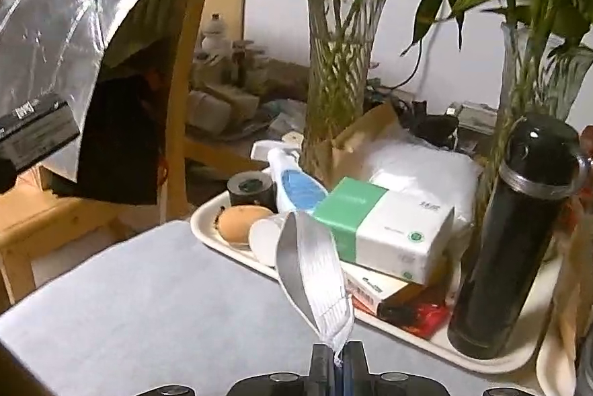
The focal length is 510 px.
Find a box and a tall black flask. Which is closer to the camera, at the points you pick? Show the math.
Box: at (389, 232), depth ≈ 49.6 cm
Tall black flask: at (542, 169), depth ≈ 36.8 cm
Depths: 36.8 < 49.6
Answer: tall black flask
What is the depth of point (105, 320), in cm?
47.0
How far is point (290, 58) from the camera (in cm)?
128.8
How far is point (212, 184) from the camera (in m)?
1.132
